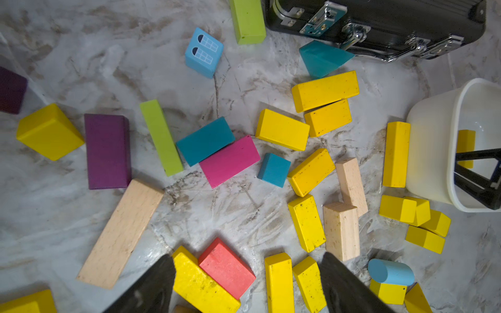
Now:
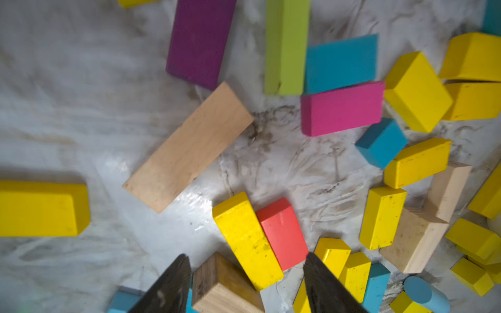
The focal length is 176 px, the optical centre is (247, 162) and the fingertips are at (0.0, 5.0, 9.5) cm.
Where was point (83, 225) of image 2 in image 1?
out of view
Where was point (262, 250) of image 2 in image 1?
[210, 288]
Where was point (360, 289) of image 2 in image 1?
[320, 290]
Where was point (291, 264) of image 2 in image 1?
[241, 292]
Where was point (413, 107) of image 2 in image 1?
[281, 140]
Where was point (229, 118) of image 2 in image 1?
[143, 200]
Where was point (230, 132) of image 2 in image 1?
[148, 209]
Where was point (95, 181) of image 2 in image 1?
[57, 282]
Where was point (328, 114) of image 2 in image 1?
[217, 169]
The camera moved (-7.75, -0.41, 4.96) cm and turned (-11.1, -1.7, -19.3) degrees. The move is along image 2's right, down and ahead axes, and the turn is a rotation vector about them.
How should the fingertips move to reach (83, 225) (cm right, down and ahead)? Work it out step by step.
Match in image 1: out of view, so can't triangulate
Depth ≈ 11.8 cm
Right of the camera ≈ -11.1 cm
Down from the camera ≈ 4.0 cm
Offset = (right, down, depth) − fingertips = (-11.1, 4.0, 11.8) − (0.0, 5.0, 9.5) = (-11.1, -1.0, 2.3) cm
Between the fingers? no
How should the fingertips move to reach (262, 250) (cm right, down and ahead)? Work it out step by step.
Match in image 1: (210, 288)
Lens distortion: small
Corrected for the turn = (210, 288) rotated by (11.1, 1.7, 19.3) degrees = (189, 226)
Disparity in x = 189 − 262 = -73 px
Pixels from centre = 189 − 247 = -58 px
Depth = (focal length × move right − pixels from centre × move ahead) ÷ disparity = (176 × (-7.75) − (-58) × 4.96) ÷ (-73) = (-1364 − (-287.68)) ÷ (-73) = -1076.32 ÷ (-73) = 14.7 cm
Right of the camera ≈ 1.2 cm
Down from the camera ≈ 6.8 cm
Offset = (right, down, depth) − fingertips = (1.2, 6.8, 14.7) − (0.0, 5.0, 9.5) = (1.2, 1.8, 5.2) cm
Between the fingers? no
